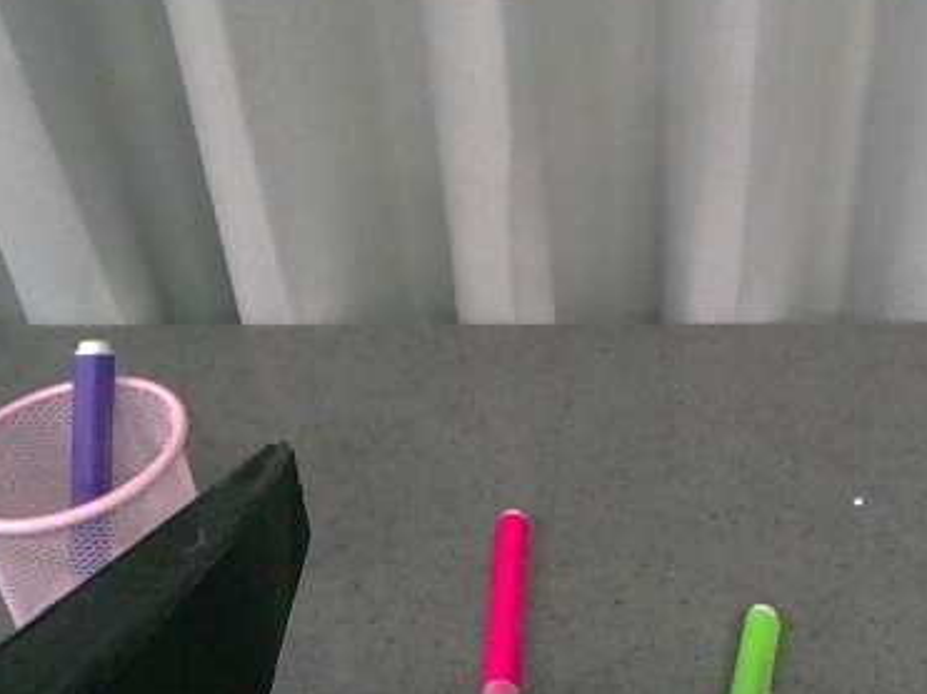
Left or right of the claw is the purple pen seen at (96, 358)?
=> Left
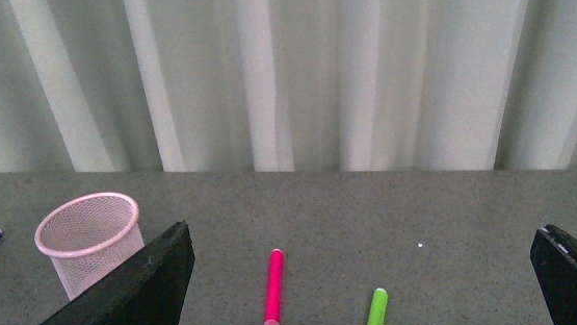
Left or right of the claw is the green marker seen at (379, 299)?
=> Right
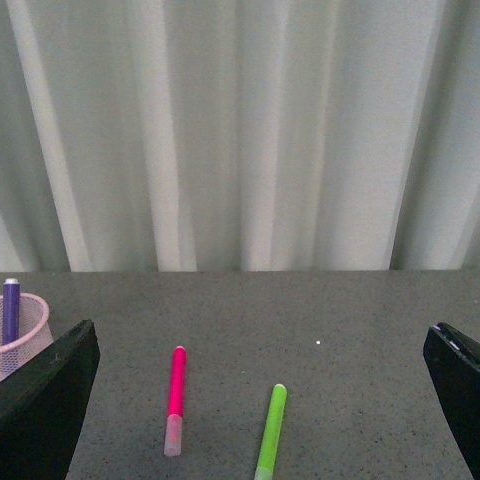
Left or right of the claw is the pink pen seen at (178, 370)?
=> Left
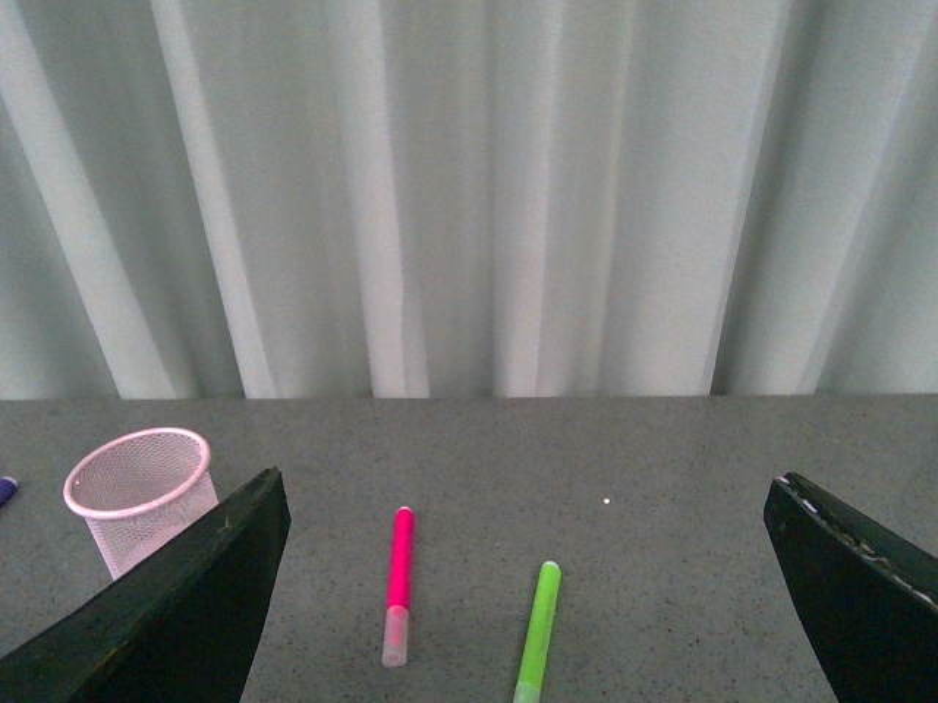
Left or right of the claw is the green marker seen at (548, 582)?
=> Right
